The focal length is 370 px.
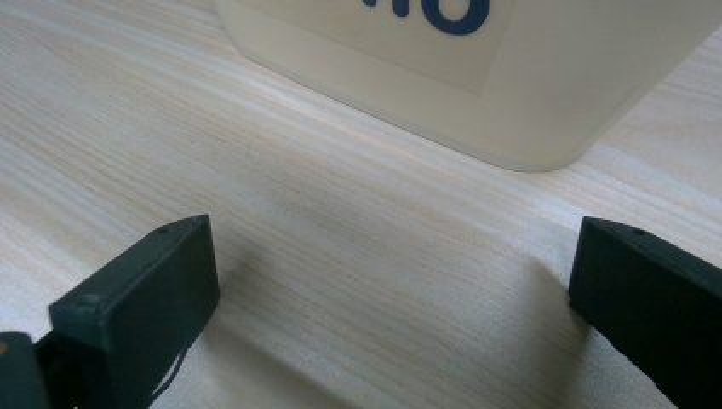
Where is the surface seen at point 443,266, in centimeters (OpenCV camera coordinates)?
(2.3, 1.7, 10.0)

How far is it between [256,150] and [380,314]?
0.06 metres

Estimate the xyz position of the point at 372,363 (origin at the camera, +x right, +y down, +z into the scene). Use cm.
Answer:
(0.3, 3.8, 8.9)

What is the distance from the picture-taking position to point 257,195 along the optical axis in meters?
0.11

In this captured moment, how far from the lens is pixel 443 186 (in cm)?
11.2

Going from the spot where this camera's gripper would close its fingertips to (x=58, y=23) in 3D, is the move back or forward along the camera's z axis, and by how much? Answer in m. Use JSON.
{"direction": "forward", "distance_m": 0.034}

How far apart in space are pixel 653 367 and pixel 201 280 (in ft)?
0.28

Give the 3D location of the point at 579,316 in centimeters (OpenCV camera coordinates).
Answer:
(5.6, 2.9, 9.4)

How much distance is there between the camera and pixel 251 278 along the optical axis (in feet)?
0.32

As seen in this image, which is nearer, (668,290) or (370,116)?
(668,290)

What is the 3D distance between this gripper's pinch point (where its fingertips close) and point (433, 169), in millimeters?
22

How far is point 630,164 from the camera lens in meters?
0.12

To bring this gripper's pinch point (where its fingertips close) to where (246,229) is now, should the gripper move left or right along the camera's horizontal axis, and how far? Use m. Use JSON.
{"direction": "left", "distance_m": 0.041}

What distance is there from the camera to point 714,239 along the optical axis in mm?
104

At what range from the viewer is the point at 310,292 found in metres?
0.10

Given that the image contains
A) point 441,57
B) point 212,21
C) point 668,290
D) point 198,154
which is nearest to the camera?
point 668,290

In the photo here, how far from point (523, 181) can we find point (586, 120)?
27 mm

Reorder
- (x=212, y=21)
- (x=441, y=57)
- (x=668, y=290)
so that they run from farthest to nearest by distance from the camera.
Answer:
(x=212, y=21) > (x=441, y=57) > (x=668, y=290)

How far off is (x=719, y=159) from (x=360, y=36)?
0.391 ft

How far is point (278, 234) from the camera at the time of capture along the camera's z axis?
0.342 ft

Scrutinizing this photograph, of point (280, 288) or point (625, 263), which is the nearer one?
point (625, 263)

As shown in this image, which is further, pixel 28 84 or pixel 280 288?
pixel 28 84

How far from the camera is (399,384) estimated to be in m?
0.09

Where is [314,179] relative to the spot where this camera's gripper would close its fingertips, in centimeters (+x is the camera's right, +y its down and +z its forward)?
(-2.3, -1.4, 0.0)

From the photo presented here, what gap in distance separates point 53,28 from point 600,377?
0.22 meters

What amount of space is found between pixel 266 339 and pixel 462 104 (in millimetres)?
79

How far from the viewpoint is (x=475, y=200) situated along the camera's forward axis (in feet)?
0.36
